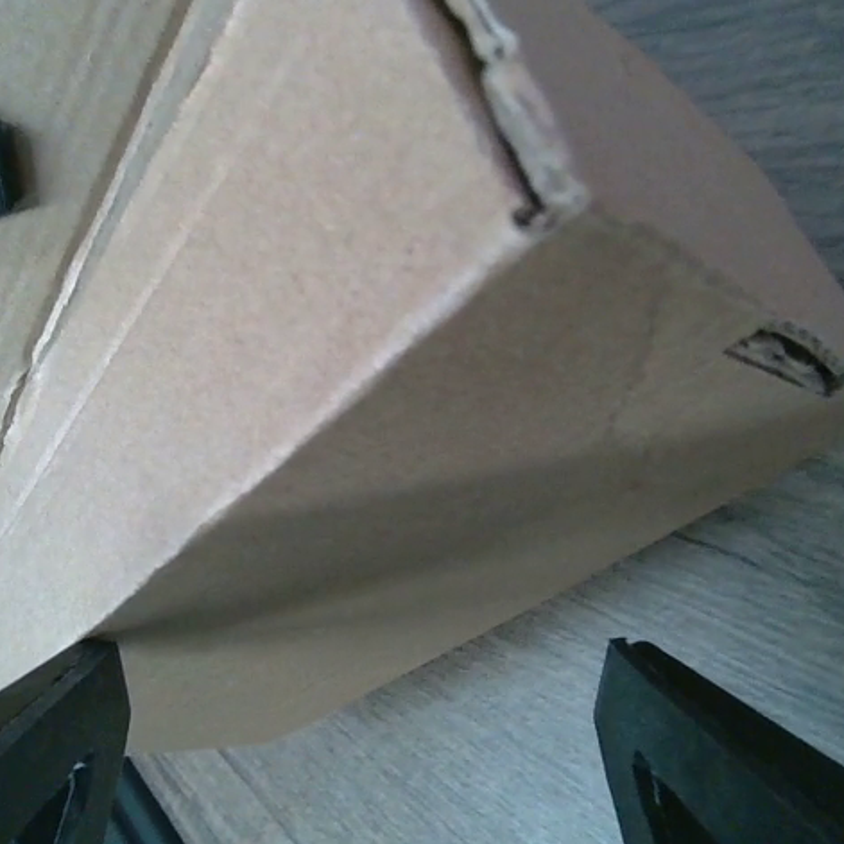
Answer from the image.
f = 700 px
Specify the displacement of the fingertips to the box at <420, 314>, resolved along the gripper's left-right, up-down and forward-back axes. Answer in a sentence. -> The fingertips need to go 0.4 cm right, 5.8 cm up and 2.2 cm back.
